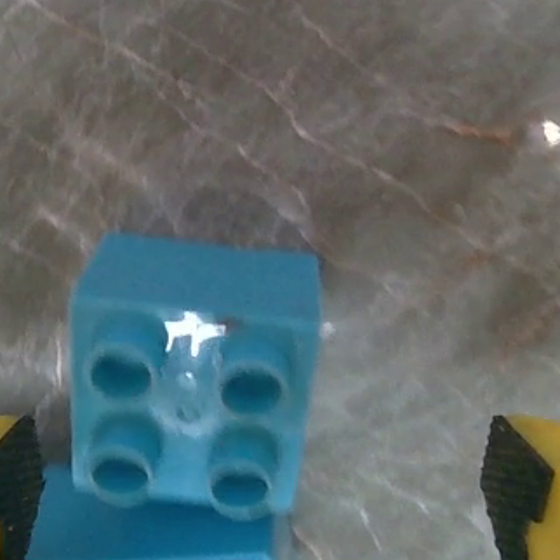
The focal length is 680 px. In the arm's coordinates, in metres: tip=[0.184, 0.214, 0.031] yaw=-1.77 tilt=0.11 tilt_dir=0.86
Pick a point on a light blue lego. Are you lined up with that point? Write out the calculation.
Light blue lego: pixel (192, 334)
Spot straight below the gripper: (262, 446)
Offset right in the picture ≈ -0.009 m
Offset up in the picture ≈ 0.020 m
Picture right, in the arm's axes = (cos(yaw), sin(yaw)) = (cos(-1.77), sin(-1.77)) = (-0.198, -0.980)
Picture up, in the arm's axes = (-sin(yaw), cos(yaw)) = (0.980, -0.198)
Move = offset right × picture right + offset up × picture up = -0.009 × (-0.198, -0.980) + 0.020 × (0.980, -0.198) = (0.021, 0.005) m
New position = tip + move = (0.184, 0.214) + (0.021, 0.005) = (0.205, 0.219) m
Length of the move = √(0.021² + 0.005²) = 0.022 m
Lined up (within 0.02 m)? 0.022 ≥ 0.02, so no
